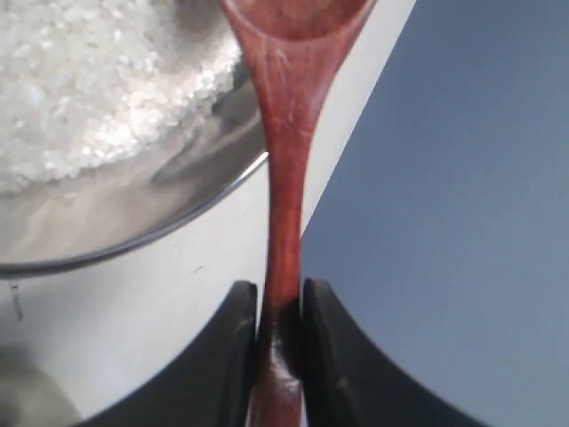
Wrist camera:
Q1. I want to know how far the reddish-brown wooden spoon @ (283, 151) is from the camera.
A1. 3.6 in.

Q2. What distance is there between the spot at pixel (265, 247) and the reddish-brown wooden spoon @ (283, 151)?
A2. 12.9 in.

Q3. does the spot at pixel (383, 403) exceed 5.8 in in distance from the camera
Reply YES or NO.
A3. NO.

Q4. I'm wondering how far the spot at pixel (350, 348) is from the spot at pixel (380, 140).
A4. 13.4 in.

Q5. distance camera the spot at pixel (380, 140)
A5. 16.0 in.

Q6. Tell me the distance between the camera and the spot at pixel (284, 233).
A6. 3.8 in.

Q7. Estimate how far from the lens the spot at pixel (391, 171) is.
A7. 16.1 in.

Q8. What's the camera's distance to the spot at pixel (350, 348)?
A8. 3.3 in.

